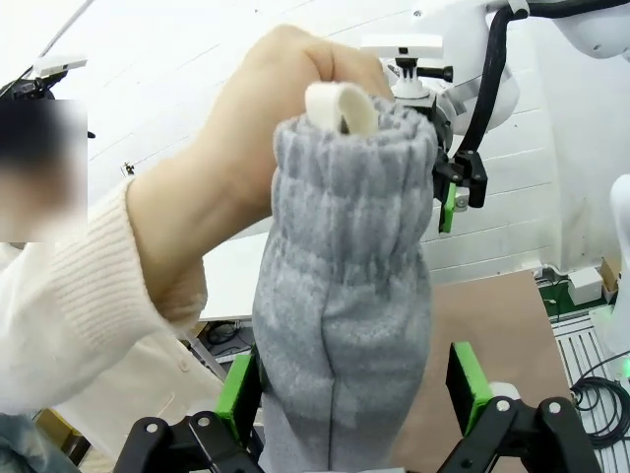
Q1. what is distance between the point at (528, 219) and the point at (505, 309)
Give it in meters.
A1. Approximately 1.194 m.

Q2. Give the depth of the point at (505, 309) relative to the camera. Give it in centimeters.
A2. 71.7 cm.

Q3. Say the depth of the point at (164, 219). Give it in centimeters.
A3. 15.9 cm or so.

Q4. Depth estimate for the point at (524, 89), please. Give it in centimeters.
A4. About 133.7 cm from the camera.

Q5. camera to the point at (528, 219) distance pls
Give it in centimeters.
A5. Roughly 164.6 cm.

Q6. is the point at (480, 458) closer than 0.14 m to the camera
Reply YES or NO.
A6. YES

